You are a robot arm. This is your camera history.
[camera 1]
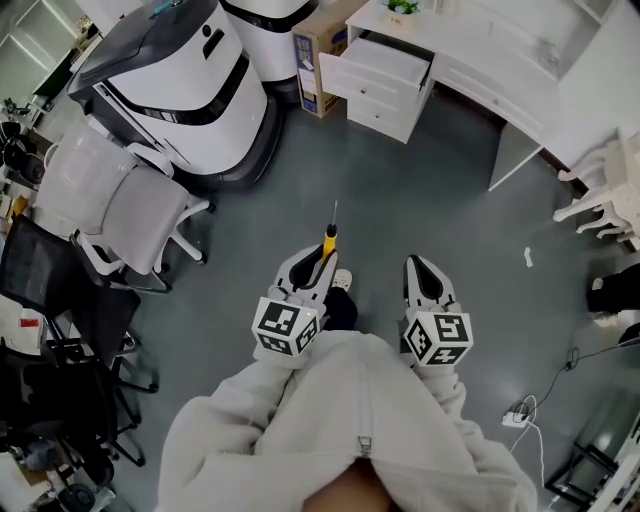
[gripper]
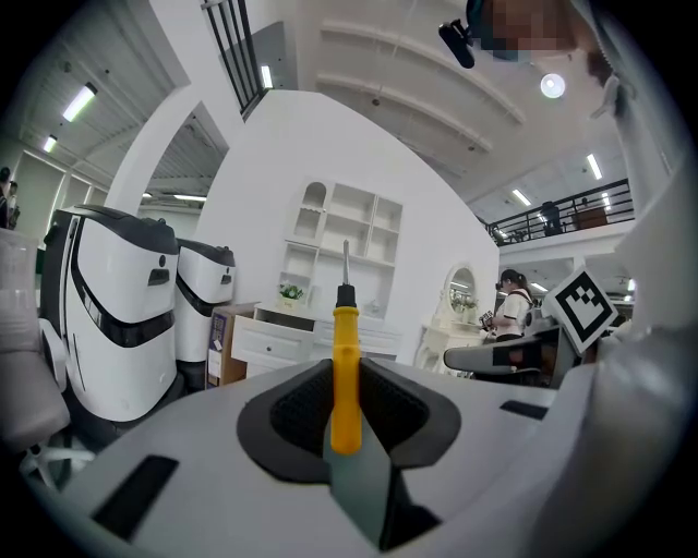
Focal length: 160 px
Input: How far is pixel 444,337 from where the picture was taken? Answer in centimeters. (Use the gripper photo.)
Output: 150 centimetres
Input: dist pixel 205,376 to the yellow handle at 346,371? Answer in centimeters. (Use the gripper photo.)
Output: 135 centimetres
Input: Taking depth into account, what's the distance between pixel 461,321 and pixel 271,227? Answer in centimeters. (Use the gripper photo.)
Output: 250 centimetres
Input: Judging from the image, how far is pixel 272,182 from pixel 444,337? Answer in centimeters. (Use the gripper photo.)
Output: 244 centimetres
